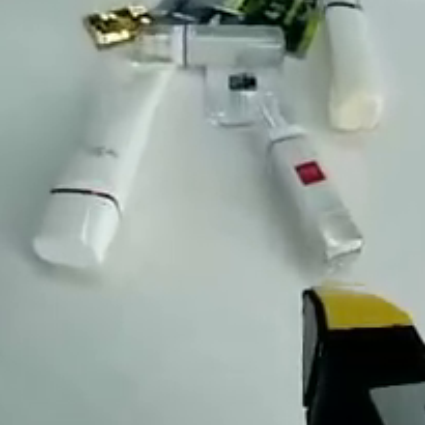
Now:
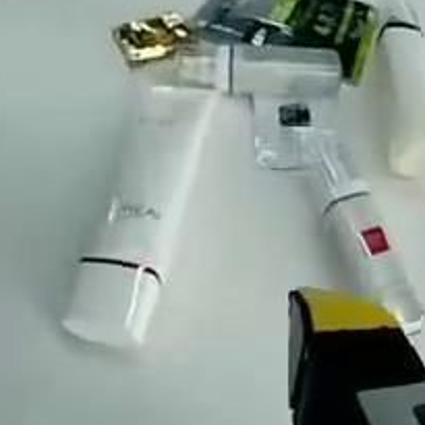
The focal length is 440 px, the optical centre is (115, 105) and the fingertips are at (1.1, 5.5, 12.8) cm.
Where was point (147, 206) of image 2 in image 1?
[107, 147]
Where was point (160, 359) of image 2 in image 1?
[122, 284]
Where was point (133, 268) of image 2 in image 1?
[94, 195]
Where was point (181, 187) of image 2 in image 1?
[138, 137]
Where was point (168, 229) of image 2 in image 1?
[126, 168]
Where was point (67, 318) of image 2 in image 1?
[37, 237]
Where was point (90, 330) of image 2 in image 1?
[56, 252]
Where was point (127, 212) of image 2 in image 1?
[89, 153]
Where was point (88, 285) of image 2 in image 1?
[54, 209]
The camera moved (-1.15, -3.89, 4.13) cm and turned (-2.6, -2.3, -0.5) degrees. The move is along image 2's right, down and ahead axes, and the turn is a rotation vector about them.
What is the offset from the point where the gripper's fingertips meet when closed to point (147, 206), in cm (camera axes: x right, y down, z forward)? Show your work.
Match in image 1: (107, 147)
Lens distortion: small
With the camera's turn undone = (107, 147) rotated by (2.6, 2.3, 0.5) degrees = (124, 127)
Shift in y = 127 - 206 = -79 px
Pixels from centre = 127 - 105 = 22 px
Depth = (focal length * move down - pixels from centre * move ahead) / shift = (440 * (-3.89) - 22 * 4.13) / (-79) = (-1711.6 - 90.86) / (-79) = -1802.46 / (-79) = 22.8 cm
Right of the camera: about 1.7 cm
Down from the camera: about 5.4 cm
From the fingertips = (right, down, depth) - fingertips = (1.7, 5.4, 22.8) - (1.1, 5.5, 12.8) = (0.6, -0.1, 10.0) cm
Would the fingertips close on that exact spot? no
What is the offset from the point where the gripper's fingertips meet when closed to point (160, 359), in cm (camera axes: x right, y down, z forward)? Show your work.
Match in image 1: (122, 284)
Lens distortion: too large to triangulate
Estimated depth: about 19.1 cm
Right of the camera: about 2.2 cm
Down from the camera: about 12.6 cm
From the fingertips = (right, down, depth) - fingertips = (2.2, 12.6, 19.1) - (1.1, 5.5, 12.8) = (1.1, 7.1, 6.3) cm
Would the fingertips close on that exact spot? no
